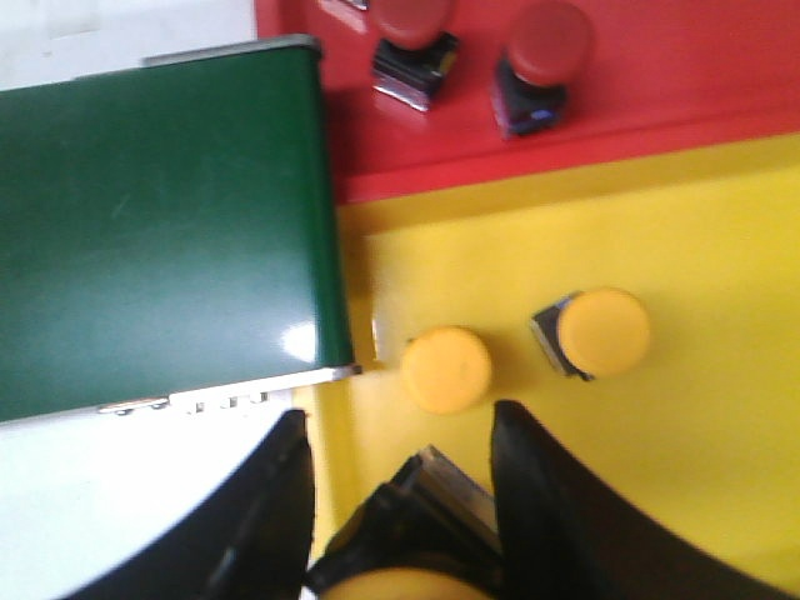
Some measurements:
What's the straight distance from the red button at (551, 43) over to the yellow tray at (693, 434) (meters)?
0.210 meters.
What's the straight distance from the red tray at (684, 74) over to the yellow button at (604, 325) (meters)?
0.175 meters.
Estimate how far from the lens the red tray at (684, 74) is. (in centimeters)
34.3 centimeters.
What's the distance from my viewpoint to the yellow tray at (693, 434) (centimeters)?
32.4 centimeters.
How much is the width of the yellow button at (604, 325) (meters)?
0.038 meters.
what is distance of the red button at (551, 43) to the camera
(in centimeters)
26.8 centimeters.
